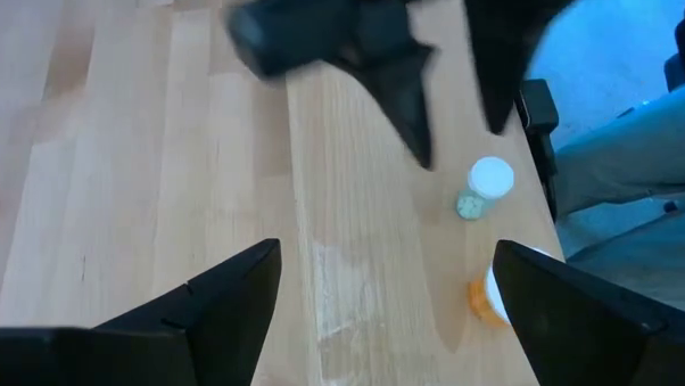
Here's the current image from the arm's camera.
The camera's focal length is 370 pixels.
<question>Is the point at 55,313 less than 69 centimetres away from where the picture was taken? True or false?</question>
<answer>true</answer>
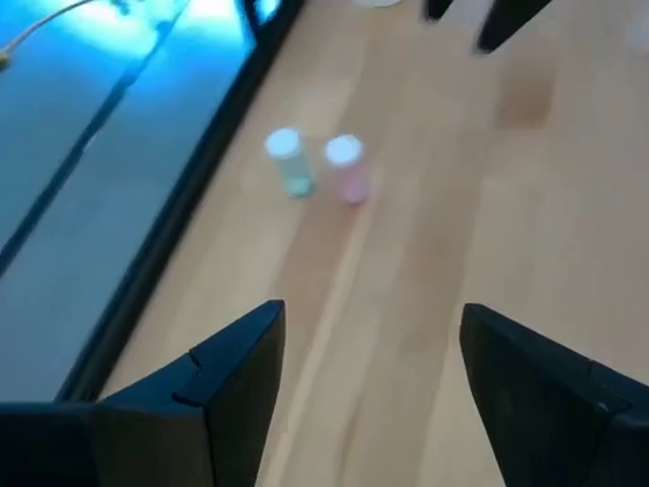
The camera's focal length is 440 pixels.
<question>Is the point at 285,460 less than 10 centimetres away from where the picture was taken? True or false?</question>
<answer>false</answer>
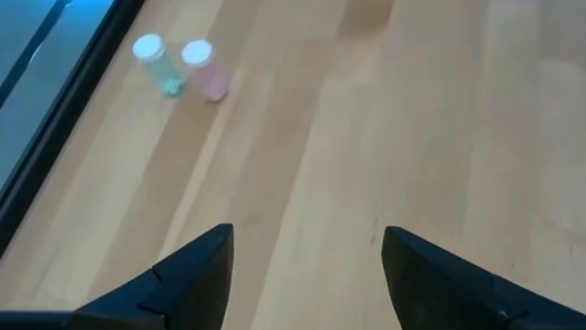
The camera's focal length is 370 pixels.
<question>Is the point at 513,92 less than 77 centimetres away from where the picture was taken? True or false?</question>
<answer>true</answer>
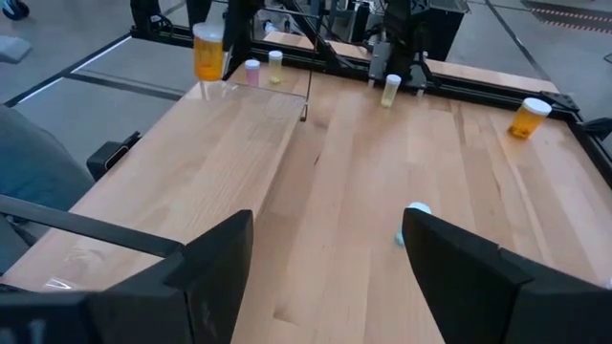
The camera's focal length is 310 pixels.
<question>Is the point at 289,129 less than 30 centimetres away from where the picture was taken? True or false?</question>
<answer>false</answer>
